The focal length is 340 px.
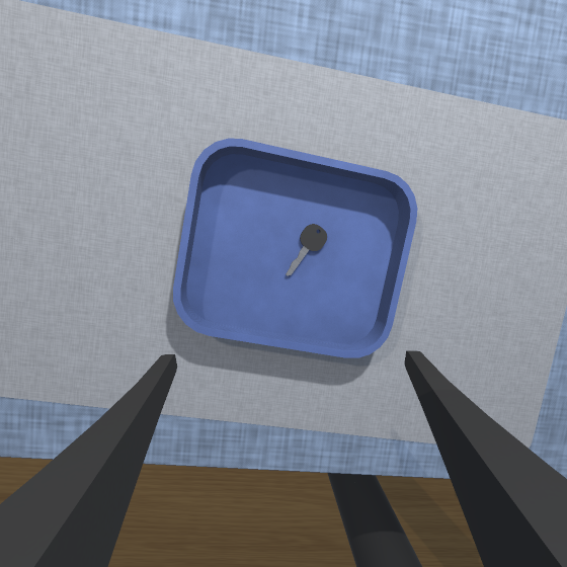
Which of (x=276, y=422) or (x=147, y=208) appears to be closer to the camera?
(x=147, y=208)

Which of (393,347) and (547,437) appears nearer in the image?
(393,347)

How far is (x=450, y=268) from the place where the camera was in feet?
1.14

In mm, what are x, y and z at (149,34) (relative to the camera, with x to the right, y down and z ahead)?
(-119, -220, 299)

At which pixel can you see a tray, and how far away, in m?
[262,241], 0.326 m

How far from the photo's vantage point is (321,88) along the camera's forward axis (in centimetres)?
31.6

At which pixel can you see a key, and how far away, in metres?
(309, 243), 0.326 metres

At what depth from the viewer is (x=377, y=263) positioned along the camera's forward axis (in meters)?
0.34

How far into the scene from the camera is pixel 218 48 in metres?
0.30

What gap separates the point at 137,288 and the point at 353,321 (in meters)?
0.22

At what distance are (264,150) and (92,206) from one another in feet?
0.55

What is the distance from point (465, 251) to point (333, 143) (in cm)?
17.4

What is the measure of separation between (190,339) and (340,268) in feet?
0.54

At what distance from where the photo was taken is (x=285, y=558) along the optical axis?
1.09 metres

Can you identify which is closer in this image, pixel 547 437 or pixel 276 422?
pixel 276 422

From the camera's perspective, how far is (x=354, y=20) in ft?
1.02

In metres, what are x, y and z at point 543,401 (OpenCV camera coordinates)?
(0.289, 0.131, 0.376)

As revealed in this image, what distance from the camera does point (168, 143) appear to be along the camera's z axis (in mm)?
311

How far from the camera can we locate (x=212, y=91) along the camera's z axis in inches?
12.15
